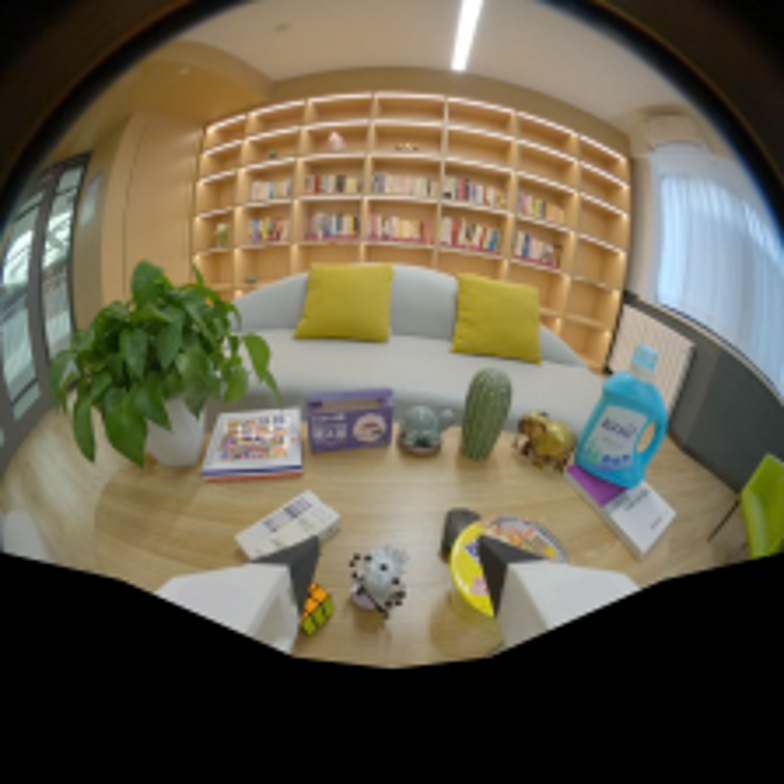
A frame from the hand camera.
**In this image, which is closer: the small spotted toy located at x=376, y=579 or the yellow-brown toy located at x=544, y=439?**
Looks like the small spotted toy.

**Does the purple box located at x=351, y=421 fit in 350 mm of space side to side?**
yes

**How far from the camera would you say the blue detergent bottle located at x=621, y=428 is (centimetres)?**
I'd say 43.8 cm.

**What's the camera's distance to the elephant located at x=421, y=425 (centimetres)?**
About 55.9 cm from the camera.

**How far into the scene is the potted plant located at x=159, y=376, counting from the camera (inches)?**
Looks like 13.3 in.

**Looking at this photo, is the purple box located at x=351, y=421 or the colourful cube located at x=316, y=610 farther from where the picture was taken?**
The purple box is the farther one.

